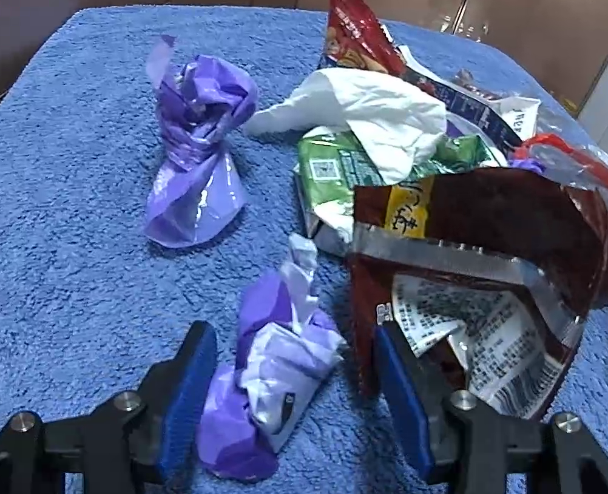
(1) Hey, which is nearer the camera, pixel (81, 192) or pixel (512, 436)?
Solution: pixel (512, 436)
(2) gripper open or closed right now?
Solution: The gripper is open.
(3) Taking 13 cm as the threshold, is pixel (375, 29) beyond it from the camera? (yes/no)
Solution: yes
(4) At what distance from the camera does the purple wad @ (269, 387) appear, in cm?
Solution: 10
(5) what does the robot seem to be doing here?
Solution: picking up crumpled wrappers
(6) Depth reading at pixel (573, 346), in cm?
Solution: 8
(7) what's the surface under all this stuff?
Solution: It's a blue, fuzzy cloth that looks like a towel.
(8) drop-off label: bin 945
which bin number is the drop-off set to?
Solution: The drop-off is set to bin 945.
